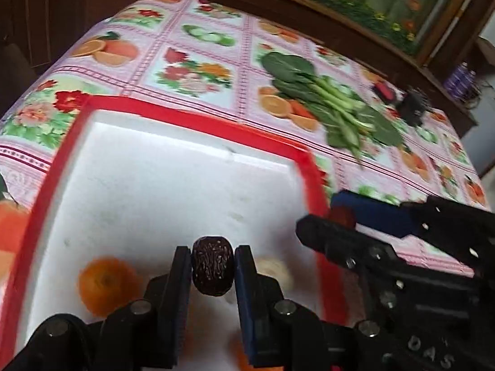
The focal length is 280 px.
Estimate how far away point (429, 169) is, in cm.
37.8
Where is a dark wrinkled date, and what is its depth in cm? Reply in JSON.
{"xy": [213, 261], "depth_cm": 11.3}
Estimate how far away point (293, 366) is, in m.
0.05
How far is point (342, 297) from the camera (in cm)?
16.7
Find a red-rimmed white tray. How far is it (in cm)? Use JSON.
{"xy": [141, 178], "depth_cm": 20.6}
